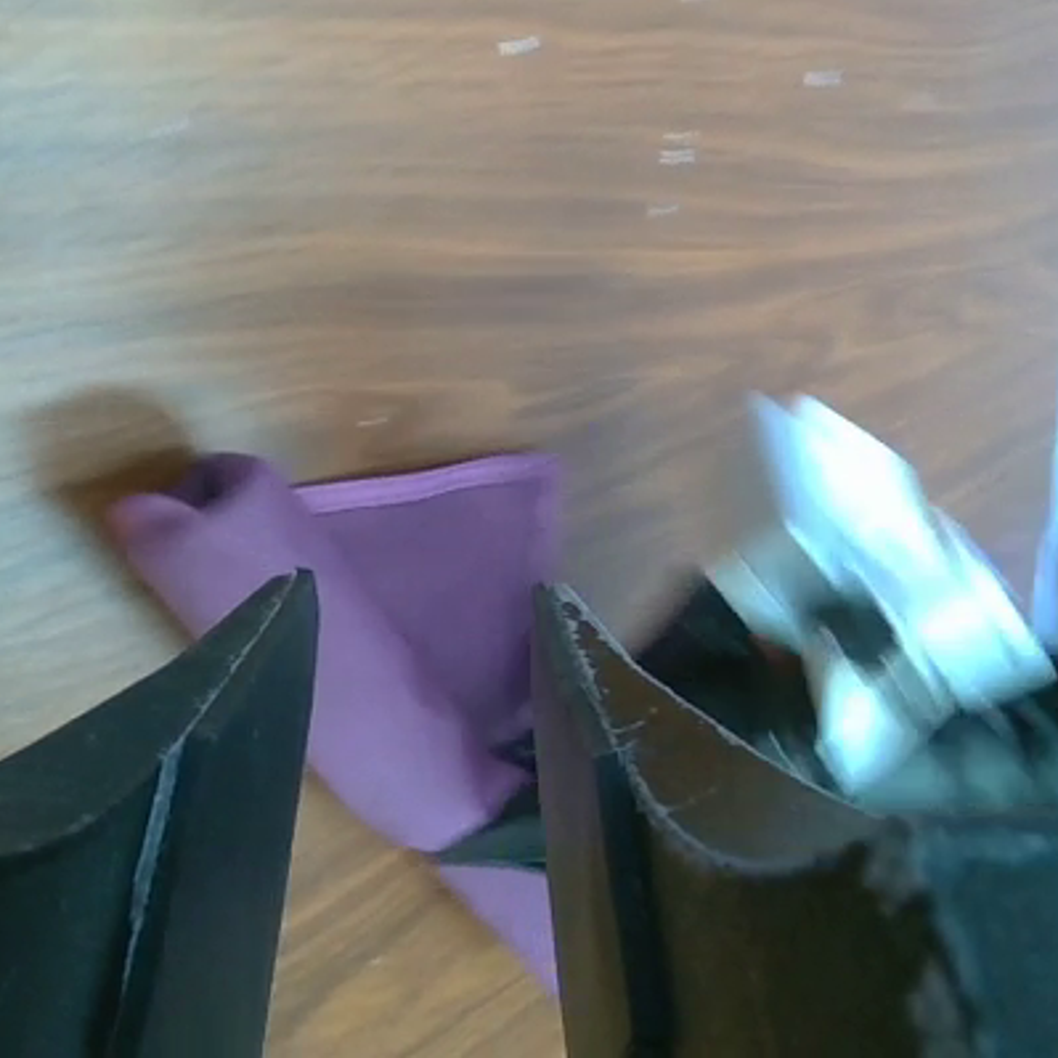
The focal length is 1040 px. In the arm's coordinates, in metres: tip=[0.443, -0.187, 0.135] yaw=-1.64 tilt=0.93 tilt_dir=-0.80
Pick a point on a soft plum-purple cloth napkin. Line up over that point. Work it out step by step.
Soft plum-purple cloth napkin: pixel (428, 560)
Going straight down, the gripper lands at: (90, 460)
Offset right in the picture ≈ 0.101 m
Offset up in the picture ≈ -0.047 m
Picture right, in the arm's axes = (cos(yaw), sin(yaw)) = (cos(-1.64), sin(-1.64)) = (-0.069, -0.998)
Picture up, in the arm's axes = (-sin(yaw), cos(yaw)) = (0.998, -0.069)
Move = offset right × picture right + offset up × picture up = 0.101 × (-0.069, -0.998) + (-0.047) × (0.998, -0.069) = (-0.054, -0.098) m
New position = tip + move = (0.443, -0.187) + (-0.054, -0.098) = (0.389, -0.285) m
Distance to move = √((-0.054)² + (-0.098)²) = 0.112 m
Already lined up (within 0.02 m)? 0.112 ≥ 0.02, so no
